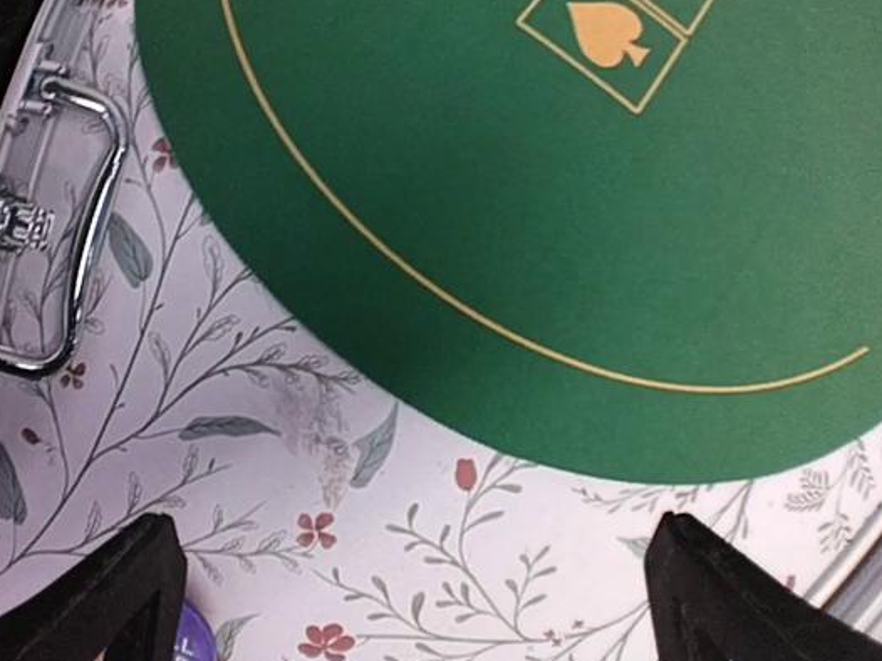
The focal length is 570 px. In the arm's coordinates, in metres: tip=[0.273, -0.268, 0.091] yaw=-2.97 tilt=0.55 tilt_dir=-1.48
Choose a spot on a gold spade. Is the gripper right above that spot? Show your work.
Gold spade: pixel (609, 27)
Going straight down, the gripper lands at: (402, 449)
Error right in the image ~ 0.078 m
Error up in the image ~ 0.151 m
Image right, in the arm's axes = (cos(yaw), sin(yaw)) = (cos(-2.97), sin(-2.97)) = (-0.985, -0.171)
Image up, in the arm's axes = (-sin(yaw), cos(yaw)) = (0.171, -0.985)
Move = error right * image right + error up * image up = 0.078 * (-0.985, -0.171) + 0.151 * (0.171, -0.985) = (-0.051, -0.162) m
New position = tip + move = (0.273, -0.268) + (-0.051, -0.162) = (0.222, -0.430) m
Distance to move = sqrt((-0.051)**2 + (-0.162)**2) = 0.170 m
Lined up (within 0.02 m)? 0.170 >= 0.02, so no
